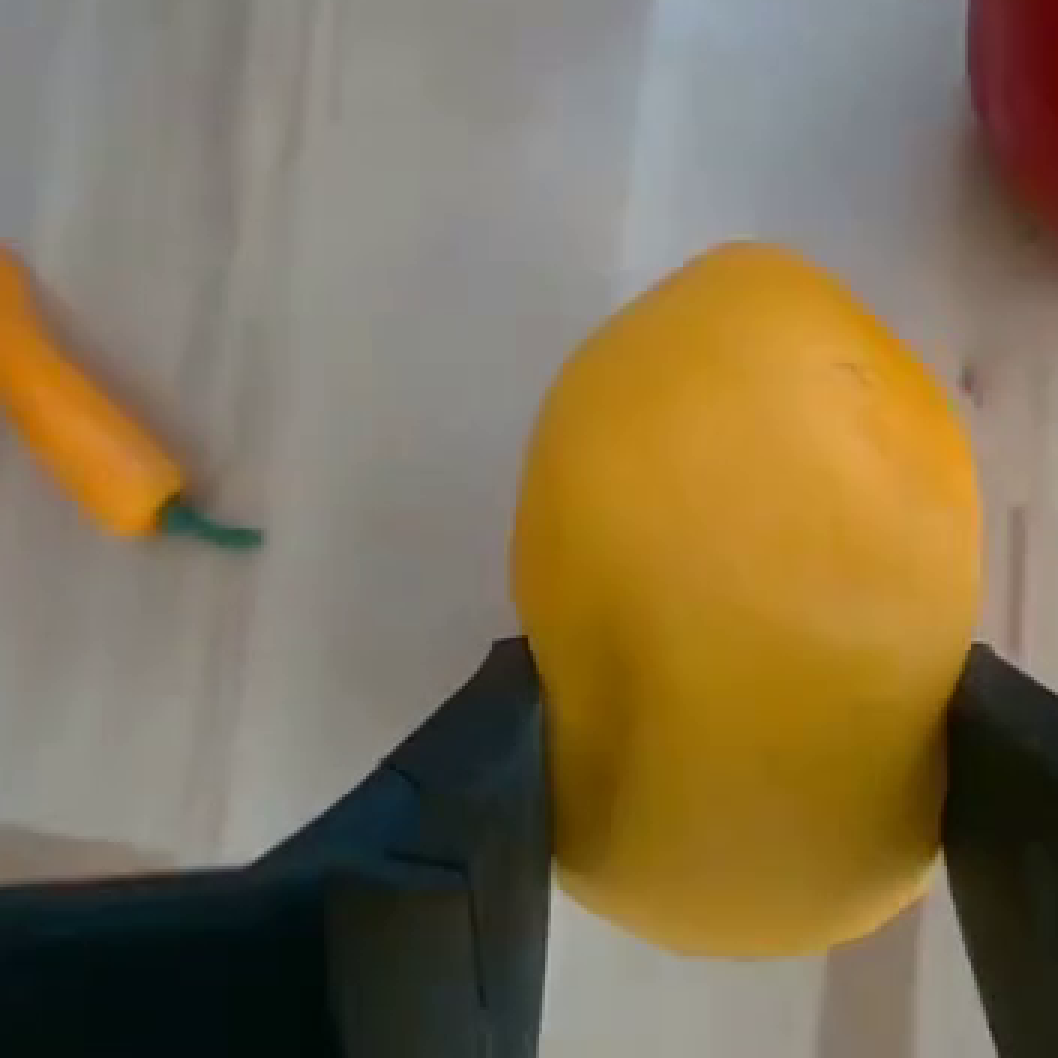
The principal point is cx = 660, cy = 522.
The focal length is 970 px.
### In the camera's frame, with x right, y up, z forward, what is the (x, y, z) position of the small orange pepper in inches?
(-3.3, 0.7, 5.4)

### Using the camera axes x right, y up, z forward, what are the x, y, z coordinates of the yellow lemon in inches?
(0.2, -0.2, 3.4)

